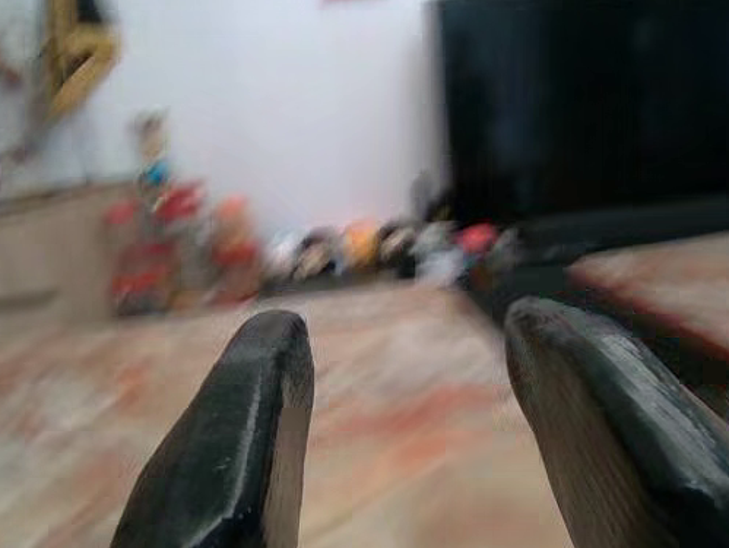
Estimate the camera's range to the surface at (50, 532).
35.7 centimeters
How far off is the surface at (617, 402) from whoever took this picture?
6.7 centimeters
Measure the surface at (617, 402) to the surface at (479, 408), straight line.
39.1 centimeters
